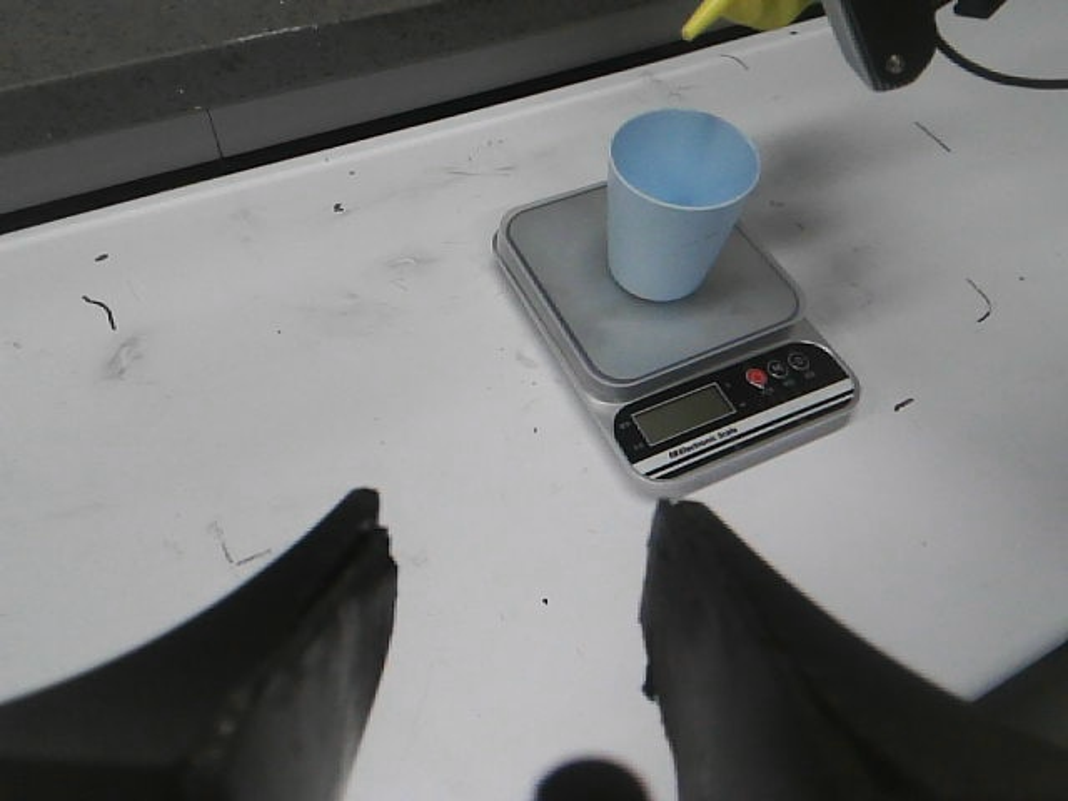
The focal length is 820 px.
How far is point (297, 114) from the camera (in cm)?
56.1
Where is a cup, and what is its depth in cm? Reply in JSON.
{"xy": [685, 167], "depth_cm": 45.0}
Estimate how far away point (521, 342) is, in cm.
48.6
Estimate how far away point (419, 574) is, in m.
0.397
